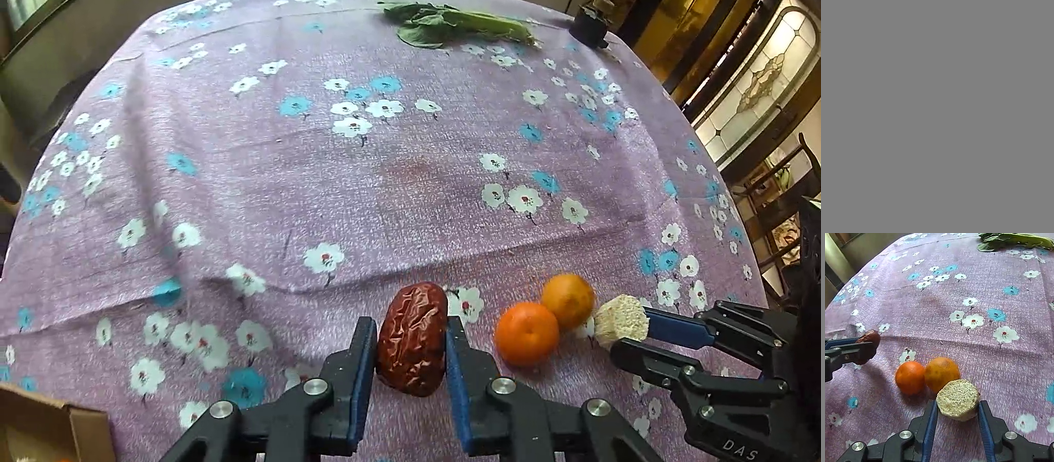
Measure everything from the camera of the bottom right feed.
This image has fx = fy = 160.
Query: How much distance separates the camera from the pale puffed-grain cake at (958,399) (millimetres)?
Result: roughly 116 millimetres
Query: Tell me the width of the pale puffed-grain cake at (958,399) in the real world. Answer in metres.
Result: roughly 0.032 metres
